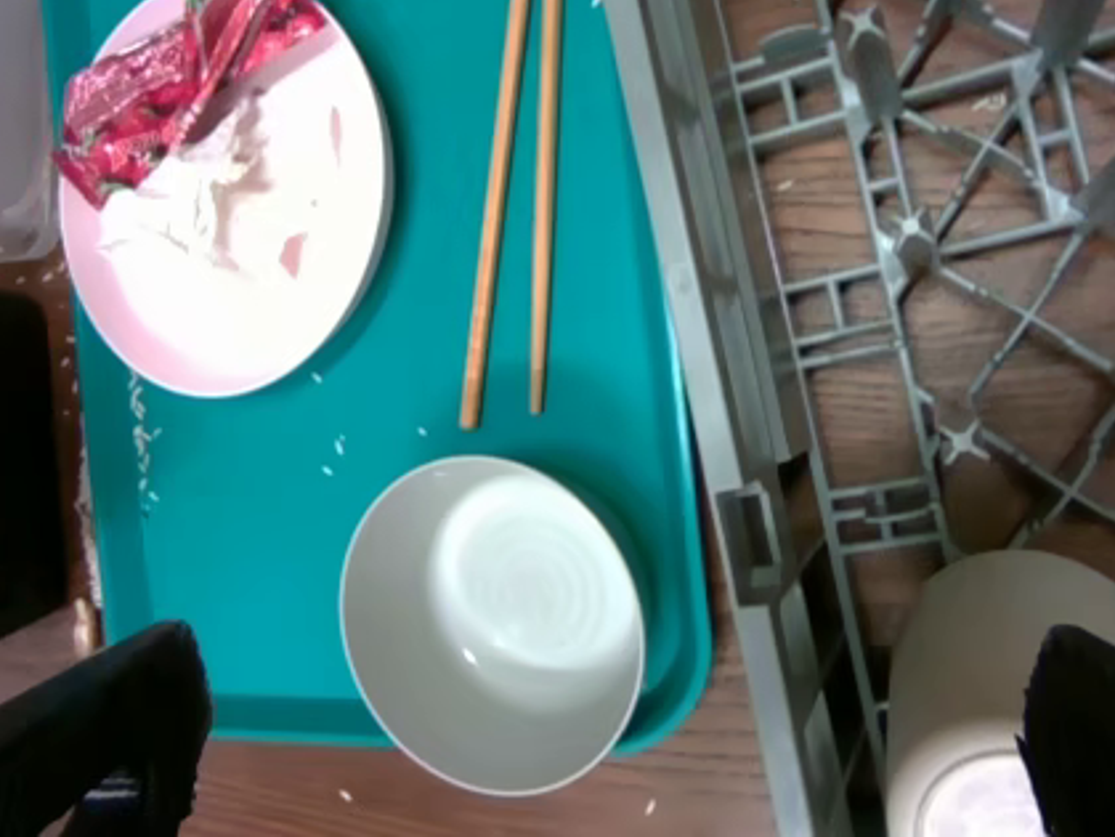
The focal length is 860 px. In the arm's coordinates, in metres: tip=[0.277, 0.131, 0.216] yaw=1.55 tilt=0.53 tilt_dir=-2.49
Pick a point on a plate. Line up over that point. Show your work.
Plate: at (211, 330)
Going straight down, the gripper lands at: (825, 447)
Gap right in the picture ~ -0.277 m
Gap up in the picture ~ 0.038 m
Picture right, in the arm's axes = (cos(yaw), sin(yaw)) = (cos(1.55), sin(1.55)) = (0.021, 1.000)
Picture up, in the arm's axes = (-sin(yaw), cos(yaw)) = (-1.000, 0.021)
Move = gap right * picture right + gap up * picture up = -0.277 * (0.021, 1.000) + 0.038 * (-1.000, 0.021) = (-0.044, -0.276) m
Goal = tip + move = (0.277, 0.131) + (-0.044, -0.276) = (0.233, -0.145) m
Distance to move = sqrt((-0.044)**2 + (-0.276)**2) = 0.279 m
Lined up to begin with (within 0.02 m)? 0.279 >= 0.02, so no
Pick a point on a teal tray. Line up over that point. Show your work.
Teal tray: at (224, 540)
Going straight down, the gripper lands at: (825, 447)
Gap right in the picture ~ -0.276 m
Gap up in the picture ~ -0.060 m
Picture right, in the arm's axes = (cos(yaw), sin(yaw)) = (cos(1.55), sin(1.55)) = (0.021, 1.000)
Picture up, in the arm's axes = (-sin(yaw), cos(yaw)) = (-1.000, 0.021)
Move = gap right * picture right + gap up * picture up = -0.276 * (0.021, 1.000) + (-0.060) * (-1.000, 0.021) = (0.054, -0.277) m
Goal = tip + move = (0.277, 0.131) + (0.054, -0.277) = (0.331, -0.146) m
Distance to move = sqrt(0.054**2 + (-0.277)**2) = 0.282 m
Lined up to begin with (within 0.02 m)? 0.282 >= 0.02, so no
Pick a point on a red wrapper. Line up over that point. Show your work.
Red wrapper: at (139, 94)
Going straight down, the gripper lands at: (825, 447)
Gap right in the picture ~ -0.288 m
Gap up in the picture ~ 0.140 m
Picture right, in the arm's axes = (cos(yaw), sin(yaw)) = (cos(1.55), sin(1.55)) = (0.021, 1.000)
Picture up, in the arm's axes = (-sin(yaw), cos(yaw)) = (-1.000, 0.021)
Move = gap right * picture right + gap up * picture up = -0.288 * (0.021, 1.000) + 0.140 * (-1.000, 0.021) = (-0.146, -0.285) m
Goal = tip + move = (0.277, 0.131) + (-0.146, -0.285) = (0.131, -0.154) m
Distance to move = sqrt((-0.146)**2 + (-0.285)**2) = 0.320 m
Lined up to begin with (within 0.02 m)? 0.320 >= 0.02, so no
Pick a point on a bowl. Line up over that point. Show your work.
Bowl: at (489, 599)
Going straight down, the gripper lands at: (825, 447)
Gap right in the picture ~ -0.132 m
Gap up in the picture ~ -0.069 m
Picture right, in the arm's axes = (cos(yaw), sin(yaw)) = (cos(1.55), sin(1.55)) = (0.021, 1.000)
Picture up, in the arm's axes = (-sin(yaw), cos(yaw)) = (-1.000, 0.021)
Move = gap right * picture right + gap up * picture up = -0.132 * (0.021, 1.000) + (-0.069) * (-1.000, 0.021) = (0.066, -0.133) m
Goal = tip + move = (0.277, 0.131) + (0.066, -0.133) = (0.343, -0.002) m
Distance to move = sqrt(0.066**2 + (-0.133)**2) = 0.148 m
Lined up to begin with (within 0.02 m)? 0.148 >= 0.02, so no
